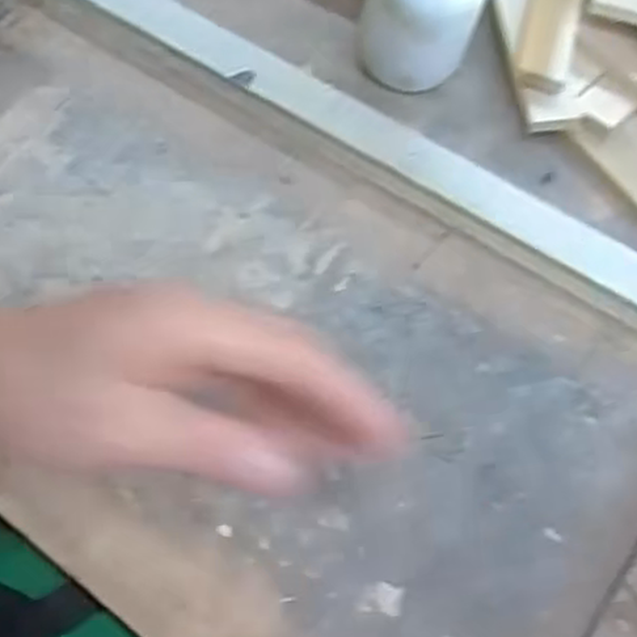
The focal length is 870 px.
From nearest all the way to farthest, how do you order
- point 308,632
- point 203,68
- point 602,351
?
point 308,632
point 602,351
point 203,68

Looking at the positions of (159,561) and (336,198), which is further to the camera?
(336,198)

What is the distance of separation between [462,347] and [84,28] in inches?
11.68

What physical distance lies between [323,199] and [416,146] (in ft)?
0.195

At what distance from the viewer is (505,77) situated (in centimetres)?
50.5

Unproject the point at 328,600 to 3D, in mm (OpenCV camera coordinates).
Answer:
(4, 126, 381)

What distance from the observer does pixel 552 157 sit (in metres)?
0.495

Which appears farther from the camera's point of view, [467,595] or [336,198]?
[336,198]

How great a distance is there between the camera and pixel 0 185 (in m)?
0.474

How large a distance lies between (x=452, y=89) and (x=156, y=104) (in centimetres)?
17.3

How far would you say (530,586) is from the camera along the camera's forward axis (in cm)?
39.1

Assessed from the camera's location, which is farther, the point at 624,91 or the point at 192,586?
the point at 624,91

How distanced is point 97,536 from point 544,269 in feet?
0.862

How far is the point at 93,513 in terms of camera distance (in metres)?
0.391

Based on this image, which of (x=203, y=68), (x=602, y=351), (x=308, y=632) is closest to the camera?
(x=308, y=632)

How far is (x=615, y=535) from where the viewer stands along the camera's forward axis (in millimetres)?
400

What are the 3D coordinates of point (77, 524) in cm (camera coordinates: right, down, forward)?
(-11.0, 9.4, 38.9)

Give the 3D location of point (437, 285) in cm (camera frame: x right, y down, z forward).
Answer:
(6.2, -1.7, 45.8)

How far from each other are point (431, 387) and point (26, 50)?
315 mm

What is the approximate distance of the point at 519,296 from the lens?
1.502ft

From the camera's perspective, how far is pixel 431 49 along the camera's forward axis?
465mm

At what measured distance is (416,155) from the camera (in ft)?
1.578

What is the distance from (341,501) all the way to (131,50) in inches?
11.62
